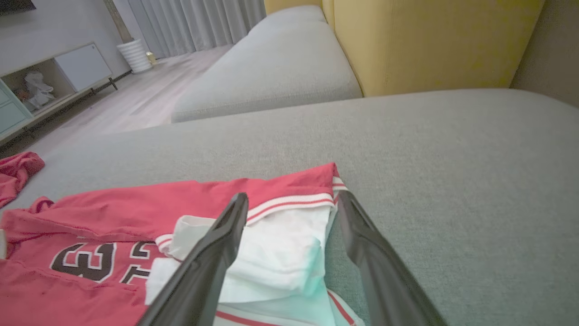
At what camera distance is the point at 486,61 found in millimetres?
441

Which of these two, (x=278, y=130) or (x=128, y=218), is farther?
(x=278, y=130)

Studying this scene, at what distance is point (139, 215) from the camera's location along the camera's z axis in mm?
229

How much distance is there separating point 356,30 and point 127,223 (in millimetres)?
741

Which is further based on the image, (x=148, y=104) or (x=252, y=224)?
(x=148, y=104)

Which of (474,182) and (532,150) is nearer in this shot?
(474,182)

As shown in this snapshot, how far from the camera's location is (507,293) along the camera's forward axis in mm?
145

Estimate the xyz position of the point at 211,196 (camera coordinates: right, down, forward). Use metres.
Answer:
(-0.080, 0.016, 0.229)

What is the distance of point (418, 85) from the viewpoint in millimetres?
486

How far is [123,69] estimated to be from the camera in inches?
116.22

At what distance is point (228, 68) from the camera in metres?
0.76

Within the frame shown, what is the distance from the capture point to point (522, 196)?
19.4 centimetres

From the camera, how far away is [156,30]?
336.0cm

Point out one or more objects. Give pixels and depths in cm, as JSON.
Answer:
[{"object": "white ribbed floor pot", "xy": [135, 55], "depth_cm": 289.6}]

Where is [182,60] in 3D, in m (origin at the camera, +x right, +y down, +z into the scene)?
(-1.537, -1.717, 3.127)

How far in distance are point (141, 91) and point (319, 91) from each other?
7.831ft

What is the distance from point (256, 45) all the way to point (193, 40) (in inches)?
127.59

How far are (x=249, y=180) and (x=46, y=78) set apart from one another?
294.9cm
